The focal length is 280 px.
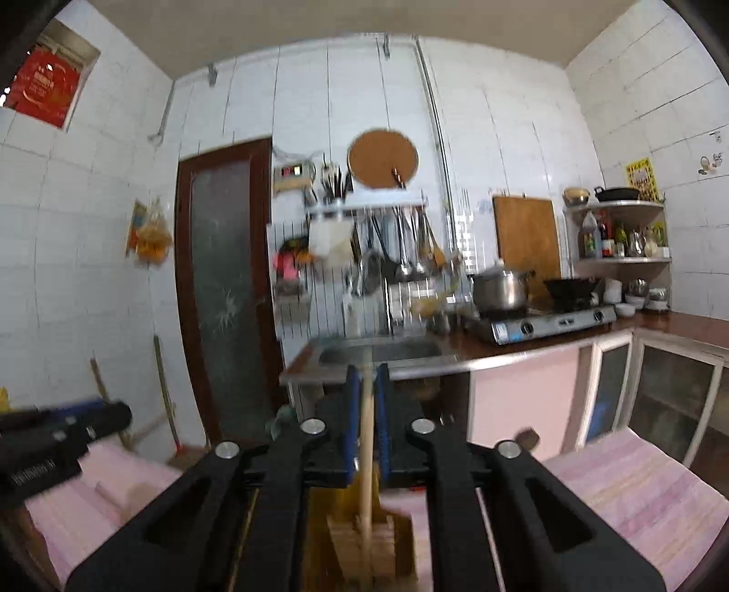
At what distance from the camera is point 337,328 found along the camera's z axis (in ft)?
4.648

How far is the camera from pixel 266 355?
1.454 m

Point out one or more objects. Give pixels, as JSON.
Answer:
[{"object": "thin wooden stick", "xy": [364, 455]}]

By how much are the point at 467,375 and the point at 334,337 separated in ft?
2.313

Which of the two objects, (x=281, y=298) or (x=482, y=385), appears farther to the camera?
(x=281, y=298)

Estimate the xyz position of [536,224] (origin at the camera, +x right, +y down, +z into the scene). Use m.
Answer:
(0.998, -0.433, 1.374)

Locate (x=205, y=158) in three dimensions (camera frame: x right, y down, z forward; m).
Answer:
(-0.982, -0.867, 1.365)

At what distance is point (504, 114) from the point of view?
1344 millimetres

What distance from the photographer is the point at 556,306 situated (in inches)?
43.67

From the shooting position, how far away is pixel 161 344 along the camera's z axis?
4.755 ft

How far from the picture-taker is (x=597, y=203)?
3.830 feet

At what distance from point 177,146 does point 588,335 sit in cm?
249.8

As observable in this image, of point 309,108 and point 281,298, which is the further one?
point 309,108

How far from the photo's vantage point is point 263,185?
1.375m

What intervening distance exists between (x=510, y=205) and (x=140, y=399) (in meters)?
2.429

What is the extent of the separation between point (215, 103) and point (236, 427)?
2129mm

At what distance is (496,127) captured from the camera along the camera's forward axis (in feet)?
4.435
